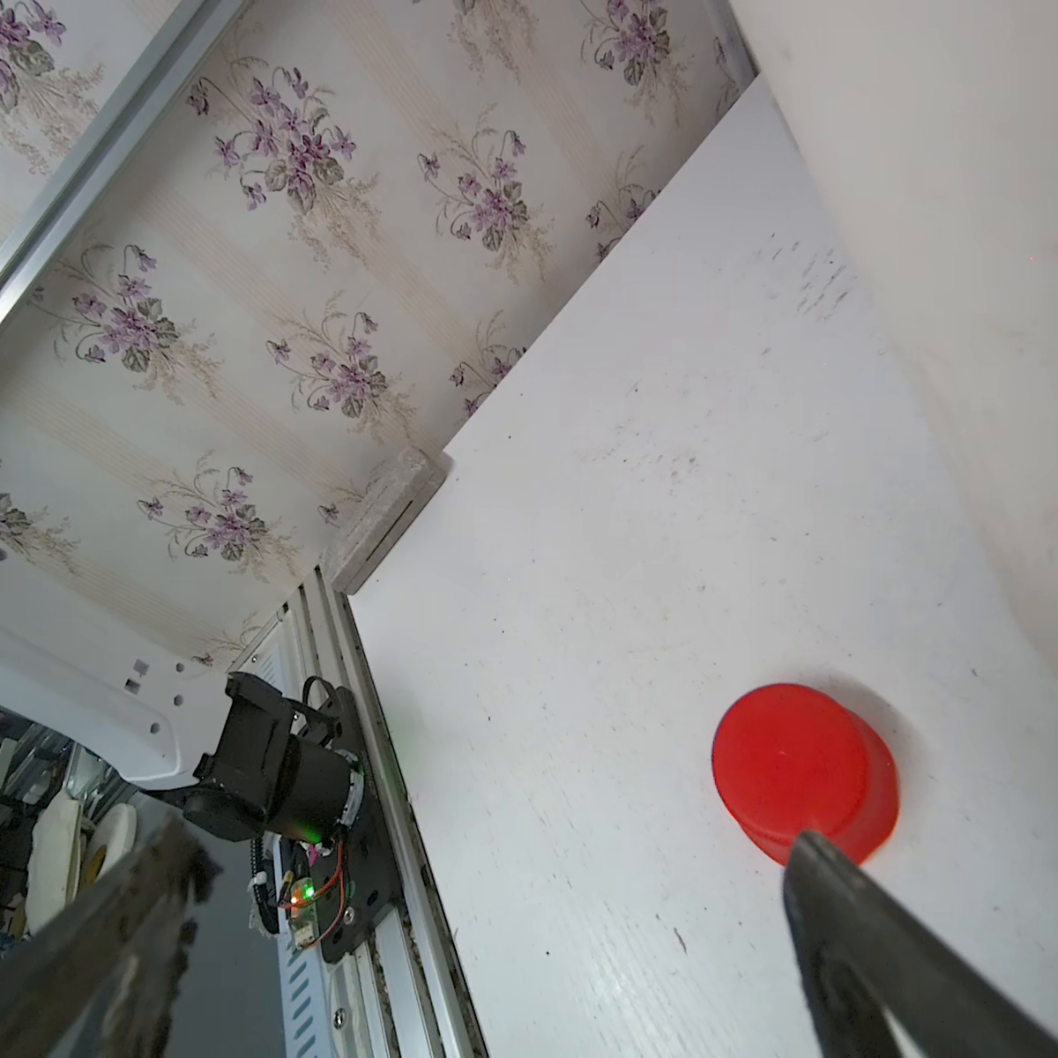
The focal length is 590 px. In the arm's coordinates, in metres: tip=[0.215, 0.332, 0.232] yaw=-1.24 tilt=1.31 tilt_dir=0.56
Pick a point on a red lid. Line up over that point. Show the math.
Red lid: pixel (806, 773)
Going straight down, the gripper lands at: (872, 1026)
Gap right in the picture ≈ 0.013 m, after correcting for the viewing angle (in raw pixels, the point is left of the landing spot)
Gap up in the picture ≈ 0.075 m
Picture right, in the arm's axes = (cos(yaw), sin(yaw)) = (cos(-1.24), sin(-1.24)) = (0.325, -0.946)
Picture up, in the arm's axes = (-sin(yaw), cos(yaw)) = (0.946, 0.325)
Move = gap right × picture right + gap up × picture up = 0.013 × (0.325, -0.946) + 0.075 × (0.946, 0.325) = (0.075, 0.012) m
Goal = tip + move = (0.215, 0.332) + (0.075, 0.012) = (0.290, 0.344) m
Distance to move = √(0.075² + 0.012²) = 0.076 m
Lined up before the move (within 0.02 m)? 0.076 ≥ 0.02, so no
